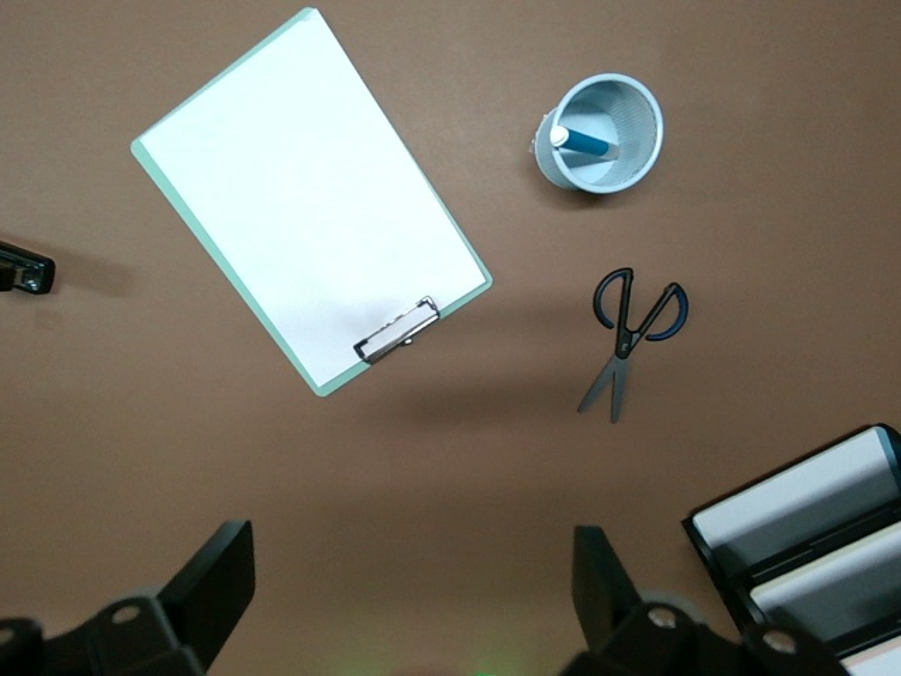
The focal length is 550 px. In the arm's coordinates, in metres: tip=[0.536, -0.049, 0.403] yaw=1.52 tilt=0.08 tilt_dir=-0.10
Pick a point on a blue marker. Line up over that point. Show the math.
Blue marker: at (594, 144)
Spot straight below the gripper: (440, 321)
Gap right in the image ≈ 0.137 m
Gap up in the image ≈ 0.164 m
Image right, in the arm's axes = (cos(yaw), sin(yaw)) = (cos(1.52), sin(1.52)) = (0.051, 0.999)
Image up, in the arm's axes = (-sin(yaw), cos(yaw)) = (-0.999, 0.051)
Move = gap right × image right + gap up × image up = 0.137 × (0.051, 0.999) + 0.164 × (-0.999, 0.051) = (-0.157, 0.145) m
Target = tip + move = (0.536, -0.049) + (-0.157, 0.145) = (0.379, 0.096) m
Length of the move = √((-0.157)² + 0.145²) = 0.214 m
Lined up before the move (within 0.02 m)? 0.214 ≥ 0.02, so no
